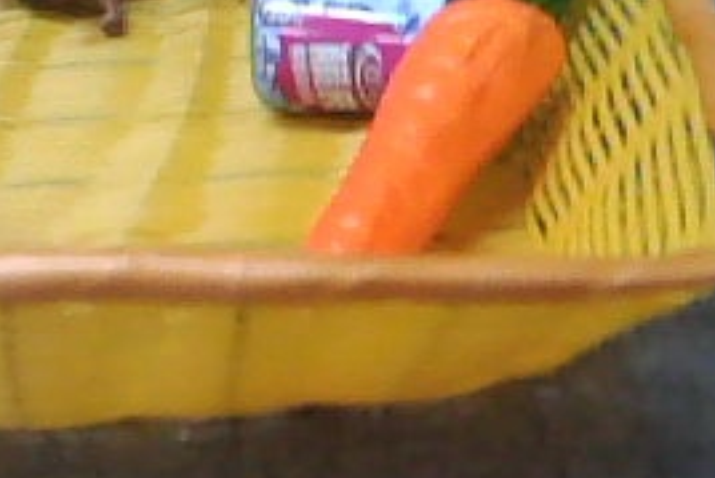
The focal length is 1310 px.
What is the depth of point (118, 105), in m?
0.448
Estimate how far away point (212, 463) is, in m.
0.293
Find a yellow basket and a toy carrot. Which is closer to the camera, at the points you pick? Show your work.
Yellow basket: at (124, 201), depth ~ 39.2 cm
Toy carrot: at (468, 81), depth ~ 33.6 cm
Depths: 33.6 < 39.2
Answer: toy carrot
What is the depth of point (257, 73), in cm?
42.1
